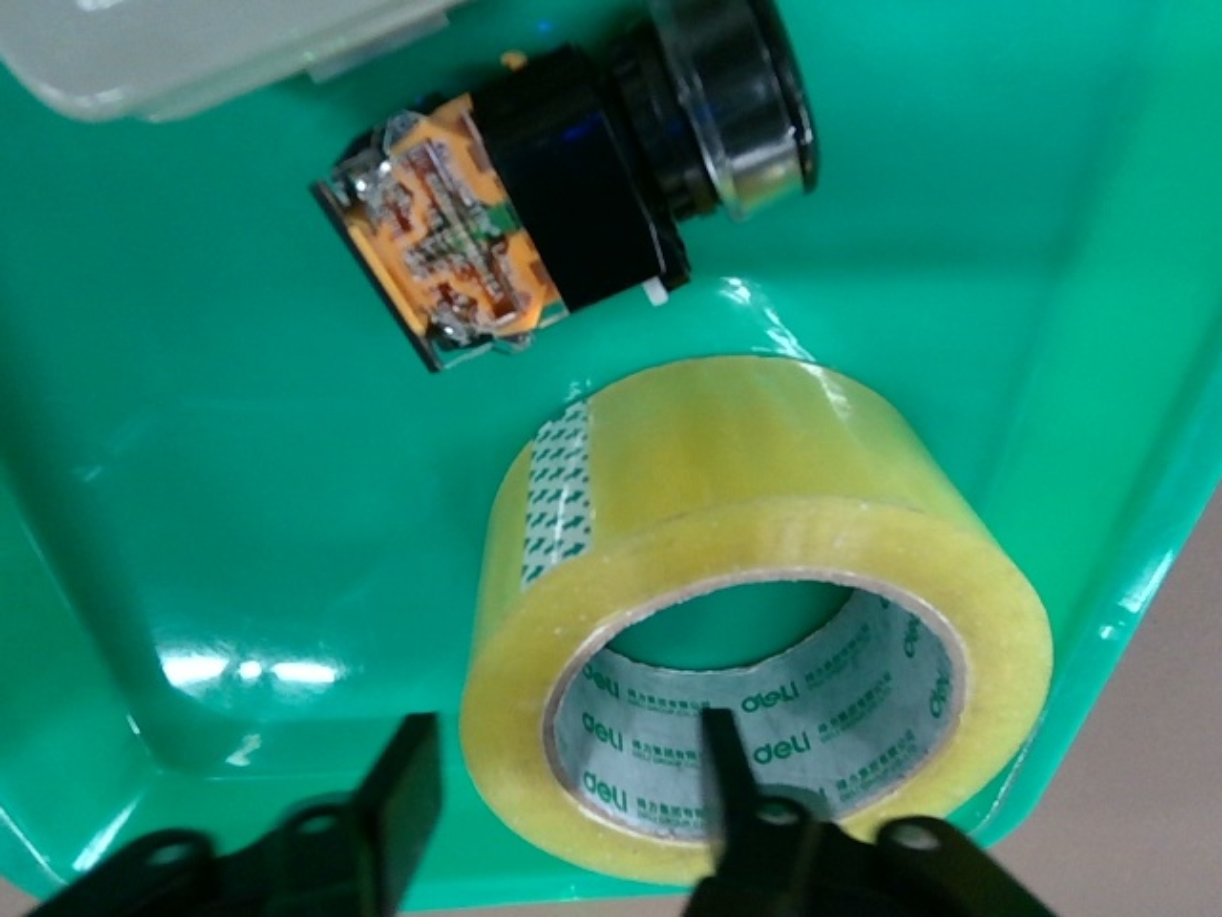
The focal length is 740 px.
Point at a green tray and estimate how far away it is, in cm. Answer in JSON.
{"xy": [249, 497], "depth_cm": 15.9}
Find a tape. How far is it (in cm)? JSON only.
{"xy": [707, 476], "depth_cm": 11.9}
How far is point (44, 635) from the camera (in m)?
0.165
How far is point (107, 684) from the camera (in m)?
0.183
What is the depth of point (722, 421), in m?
0.130
